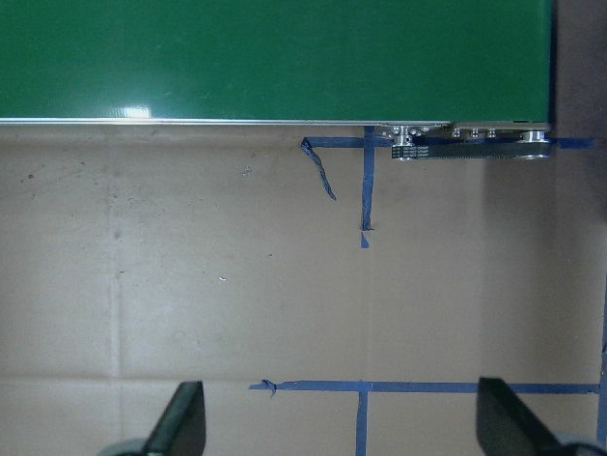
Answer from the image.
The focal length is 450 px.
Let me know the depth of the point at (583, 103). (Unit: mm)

425mm

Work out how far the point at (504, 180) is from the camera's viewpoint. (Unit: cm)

43.1cm

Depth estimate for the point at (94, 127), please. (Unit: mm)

435mm

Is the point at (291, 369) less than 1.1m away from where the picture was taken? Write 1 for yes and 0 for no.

1

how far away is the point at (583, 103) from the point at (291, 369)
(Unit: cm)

38.1cm

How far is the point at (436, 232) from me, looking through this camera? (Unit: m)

0.436m

